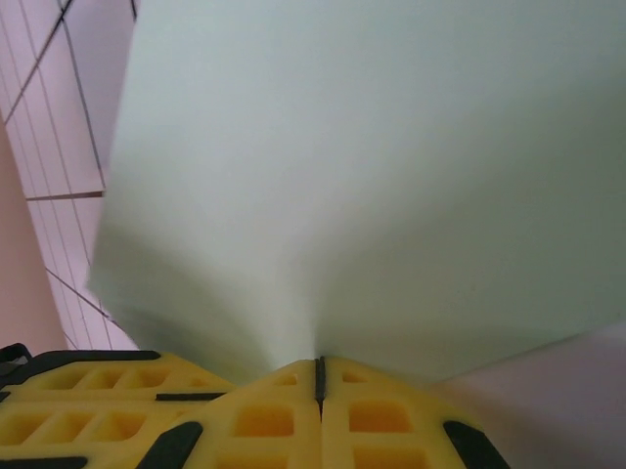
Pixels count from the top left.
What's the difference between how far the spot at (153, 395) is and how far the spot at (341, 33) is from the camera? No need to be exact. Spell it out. twenty-three millimetres
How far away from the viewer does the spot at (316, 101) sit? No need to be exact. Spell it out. eighty-eight millimetres
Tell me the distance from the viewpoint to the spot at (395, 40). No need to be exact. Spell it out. seventy millimetres
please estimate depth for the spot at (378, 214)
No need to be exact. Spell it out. eighty-two millimetres
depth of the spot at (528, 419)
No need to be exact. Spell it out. sixty-nine millimetres
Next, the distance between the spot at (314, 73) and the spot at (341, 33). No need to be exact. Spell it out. eleven millimetres
